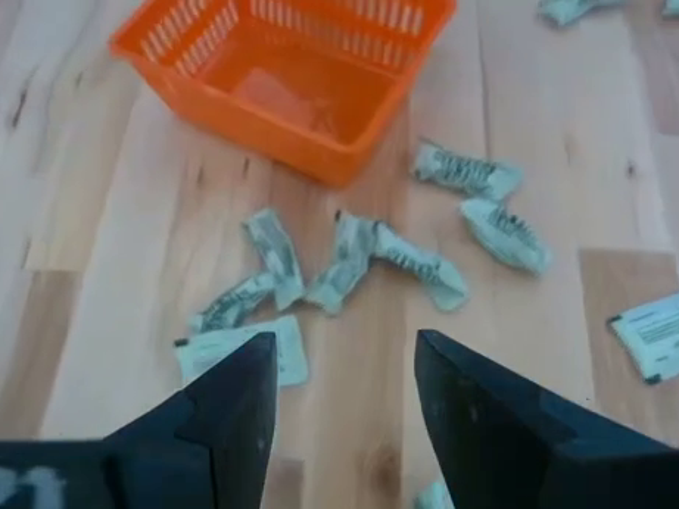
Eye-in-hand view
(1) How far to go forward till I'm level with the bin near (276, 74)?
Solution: Approx. 0.234 metres.
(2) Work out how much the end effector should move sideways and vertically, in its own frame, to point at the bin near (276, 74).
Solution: 0.031 metres left, 0.069 metres up.
